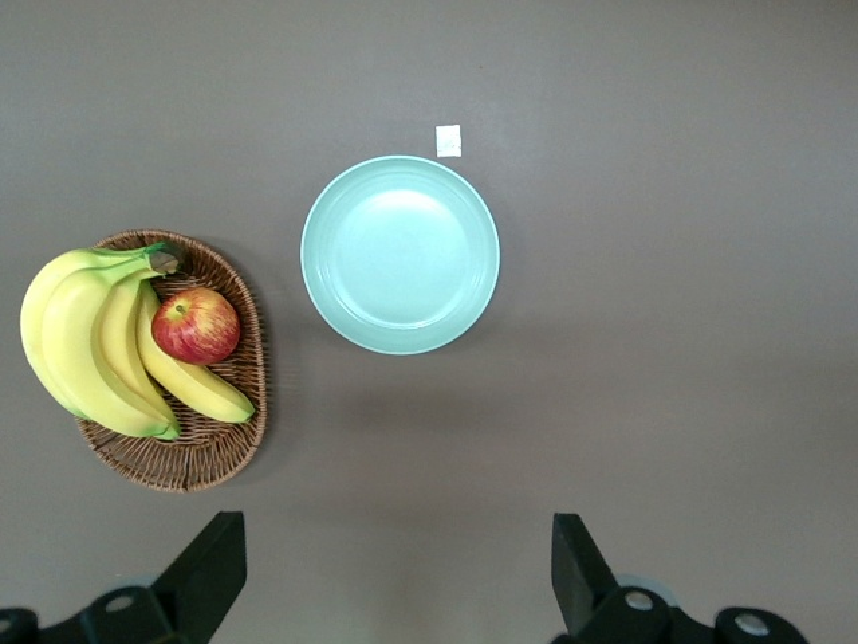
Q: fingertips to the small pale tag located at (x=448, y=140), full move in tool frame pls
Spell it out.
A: right two centimetres, then up twenty-two centimetres, then forward thirty-seven centimetres
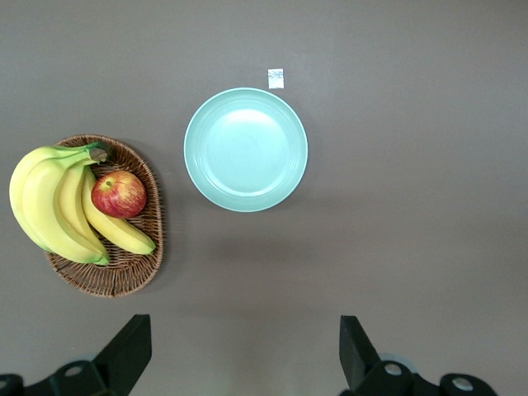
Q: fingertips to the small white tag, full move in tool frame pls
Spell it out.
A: right three centimetres, then up twenty-three centimetres, then forward thirty-seven centimetres
